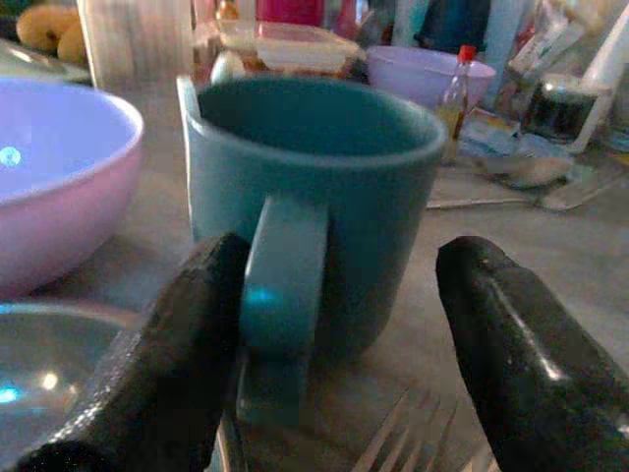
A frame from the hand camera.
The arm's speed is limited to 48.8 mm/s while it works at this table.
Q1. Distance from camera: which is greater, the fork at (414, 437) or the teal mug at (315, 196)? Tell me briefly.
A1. It would be the fork.

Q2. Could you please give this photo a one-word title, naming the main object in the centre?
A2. Mug

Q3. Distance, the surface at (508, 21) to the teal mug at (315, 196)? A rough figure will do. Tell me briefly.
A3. roughly 449 millimetres

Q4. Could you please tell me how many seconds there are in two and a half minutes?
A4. 150 seconds

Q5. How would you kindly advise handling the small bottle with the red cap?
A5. Please keep it upright and grip it gently so that it doesn't tip over.

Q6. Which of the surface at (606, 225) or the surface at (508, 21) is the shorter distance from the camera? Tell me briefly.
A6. Going with the surface at (606, 225).

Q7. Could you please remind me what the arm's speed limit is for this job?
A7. 48.8 mm/s

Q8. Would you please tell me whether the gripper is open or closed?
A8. It is open.

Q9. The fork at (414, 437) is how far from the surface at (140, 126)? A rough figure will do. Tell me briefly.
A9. I'd say 160 millimetres.

